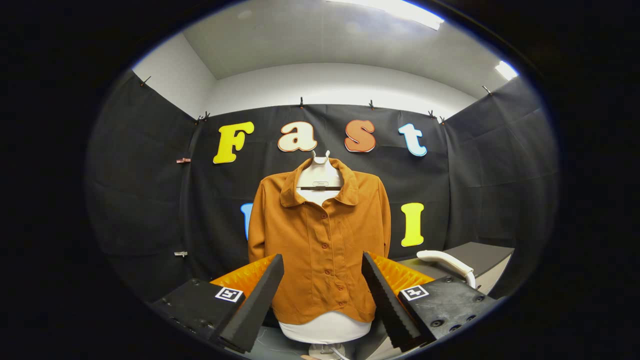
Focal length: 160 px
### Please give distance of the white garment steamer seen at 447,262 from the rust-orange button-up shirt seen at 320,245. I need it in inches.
16.5

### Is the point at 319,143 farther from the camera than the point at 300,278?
yes

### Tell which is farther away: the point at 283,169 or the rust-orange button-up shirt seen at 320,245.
point at 283,169

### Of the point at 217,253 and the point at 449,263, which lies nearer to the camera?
point at 449,263

